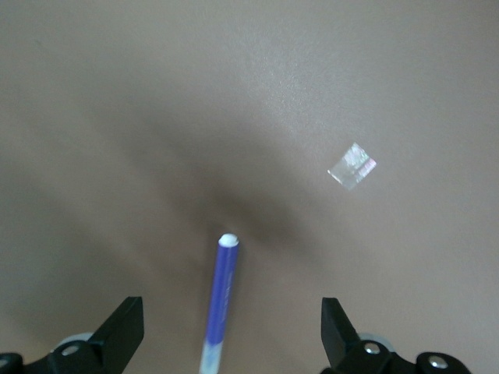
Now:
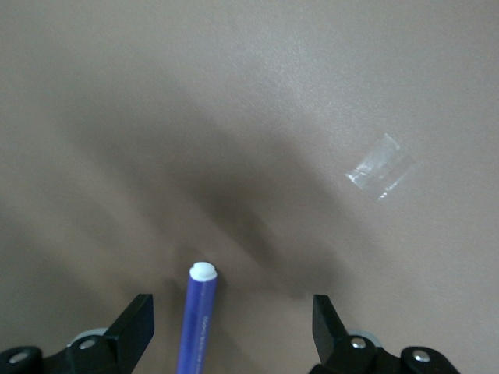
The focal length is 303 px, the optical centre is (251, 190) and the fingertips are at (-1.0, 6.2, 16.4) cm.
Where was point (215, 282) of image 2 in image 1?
[236, 249]
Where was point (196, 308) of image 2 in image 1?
[223, 272]
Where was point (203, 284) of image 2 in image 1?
[228, 249]
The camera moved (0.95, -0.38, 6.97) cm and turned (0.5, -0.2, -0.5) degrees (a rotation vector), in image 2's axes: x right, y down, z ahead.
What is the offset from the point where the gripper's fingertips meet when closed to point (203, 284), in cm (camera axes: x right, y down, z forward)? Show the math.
In image 1: (228, 249)
Lens distortion: small
With the camera's turn undone = (228, 249) rotated by (-0.5, 0.2, 0.5) degrees = (228, 252)
Shift in y = 252 − 284 = -32 px
Pixels from centre = 252 − 190 = 62 px
Depth = (focal length × move down − pixels from centre × move ahead) ÷ shift = (303 × (-0.38) − 62 × 6.97) ÷ (-32) = (-115.14 − 432.14) ÷ (-32) = -547.28 ÷ (-32) = 17.1 cm
Right of the camera = (x − centre x) × depth ÷ focal length = (203 − 251) × 17.1 ÷ 303 = -2.7 cm
Down from the camera = (y − centre y) × depth ÷ focal length = (284 − 190) × 17.1 ÷ 303 = 5.3 cm
Offset = (right, down, depth) − fingertips = (-2.7, 5.3, 17.1) − (-1.0, 6.2, 16.4) = (-1.7, -0.9, 0.7) cm
Between the fingers? maybe
